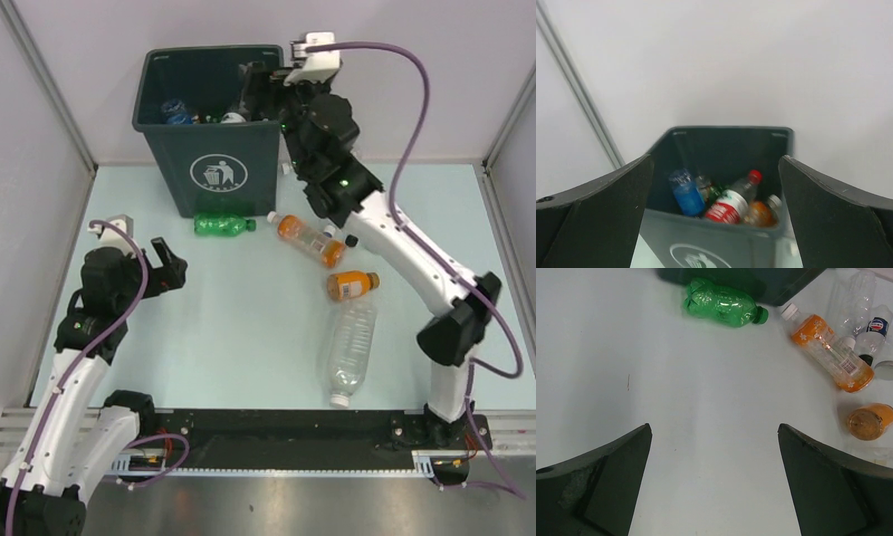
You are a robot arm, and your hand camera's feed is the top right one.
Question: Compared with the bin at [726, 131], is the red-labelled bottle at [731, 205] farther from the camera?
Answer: no

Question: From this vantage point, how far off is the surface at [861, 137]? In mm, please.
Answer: Approximately 431 mm.

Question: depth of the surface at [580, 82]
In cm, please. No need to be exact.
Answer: Around 61 cm.

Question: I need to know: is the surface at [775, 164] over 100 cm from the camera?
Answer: no

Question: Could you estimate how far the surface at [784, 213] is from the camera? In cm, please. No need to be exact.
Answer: Roughly 30 cm from the viewpoint.

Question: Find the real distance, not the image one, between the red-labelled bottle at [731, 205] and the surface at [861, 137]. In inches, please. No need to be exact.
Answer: They're about 12 in apart.

